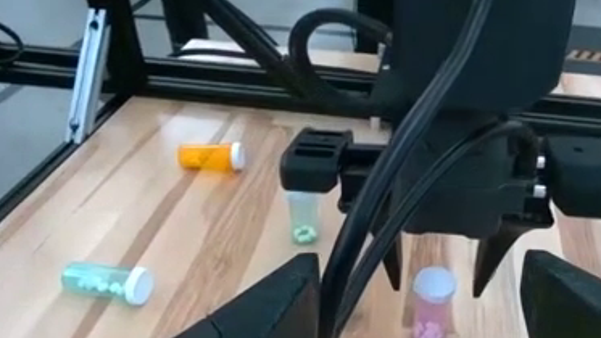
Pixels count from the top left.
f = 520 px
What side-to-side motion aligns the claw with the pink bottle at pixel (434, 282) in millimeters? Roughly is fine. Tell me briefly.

28 millimetres right, roughly.

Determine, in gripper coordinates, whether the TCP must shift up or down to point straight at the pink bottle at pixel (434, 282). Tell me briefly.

Move the gripper down.

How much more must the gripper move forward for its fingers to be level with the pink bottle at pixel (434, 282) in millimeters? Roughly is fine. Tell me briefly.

Close to 201 millimetres.

